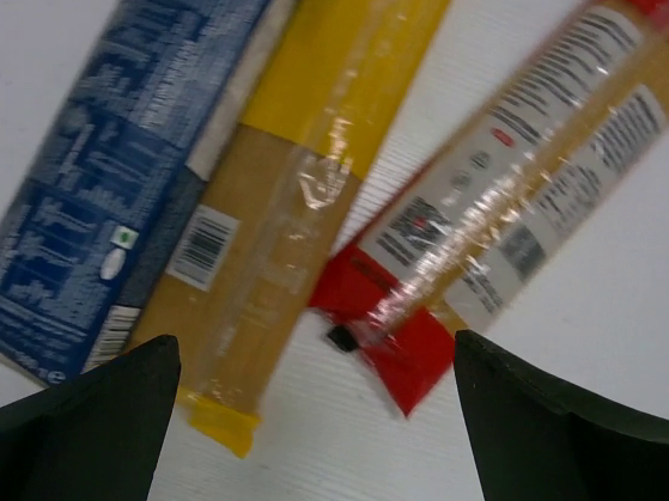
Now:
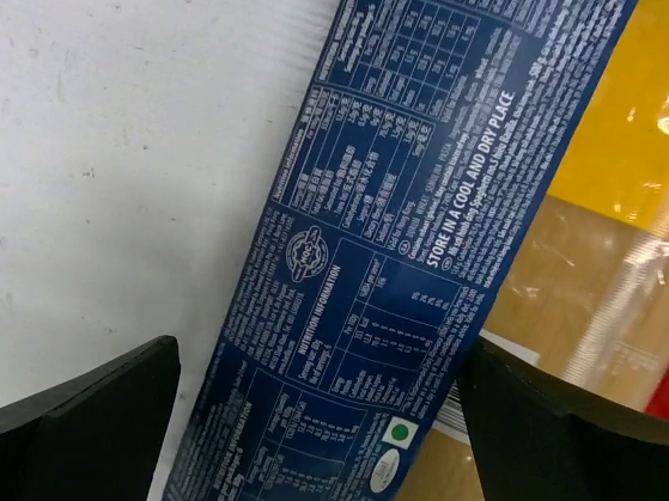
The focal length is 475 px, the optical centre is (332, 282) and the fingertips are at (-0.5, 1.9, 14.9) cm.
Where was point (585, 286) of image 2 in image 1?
[268, 181]
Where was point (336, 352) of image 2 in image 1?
[84, 173]
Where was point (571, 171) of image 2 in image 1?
[256, 109]
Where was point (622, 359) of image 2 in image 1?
[292, 228]
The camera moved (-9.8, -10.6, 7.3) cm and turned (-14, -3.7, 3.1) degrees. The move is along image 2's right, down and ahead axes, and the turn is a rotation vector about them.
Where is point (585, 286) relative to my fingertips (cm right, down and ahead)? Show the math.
In image 1: (268, 181)
Lens distortion: small
Without the rotation = (268, 181) rotated by (14, 3.7, -3.1) degrees = (286, 55)
Shift in x = 286 - 585 = -299 px
Pixels from centre = 286 - 332 = -46 px
Depth = (focal length * move right - pixels from centre * move ahead) / shift = (475 * (-9.8) - (-46) * 7.3) / (-299) = (-4655 - (-335.8)) / (-299) = -4319.2 / (-299) = 14.4 cm
Right of the camera = (x - centre x) * depth / focal length = (585 - 332) * 14.4 / 475 = 7.7 cm
Down from the camera = (y - centre y) * depth / focal length = (286 - 282) * 14.4 / 475 = 0.1 cm
From the fingertips = (right, down, depth) - fingertips = (7.7, 0.1, 14.4) - (-0.5, 1.9, 14.9) = (8.2, -1.8, -0.5) cm
Is that point where the fingertips would close? no
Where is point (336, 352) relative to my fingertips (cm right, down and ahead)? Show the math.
In image 1: (84, 173)
Lens distortion: small
Without the rotation = (84, 173) rotated by (14, 3.7, -3.1) degrees = (93, 61)
Shift in y = 61 - 352 = -291 px
Pixels from centre = 61 - 282 = -221 px
Depth = (focal length * move down - pixels from centre * move ahead) / shift = (475 * (-10.6) - (-221) * 7.3) / (-291) = (-5035 - (-1613.3)) / (-291) = -3421.7 / (-291) = 11.8 cm
Right of the camera = (x - centre x) * depth / focal length = (336 - 332) * 11.8 / 475 = 0.1 cm
Down from the camera = (y - centre y) * depth / focal length = (352 - 282) * 11.8 / 475 = 1.7 cm
From the fingertips = (right, down, depth) - fingertips = (0.1, 1.7, 11.8) - (-0.5, 1.9, 14.9) = (0.6, -0.2, -3.1) cm
Is that point where the fingertips would close? no
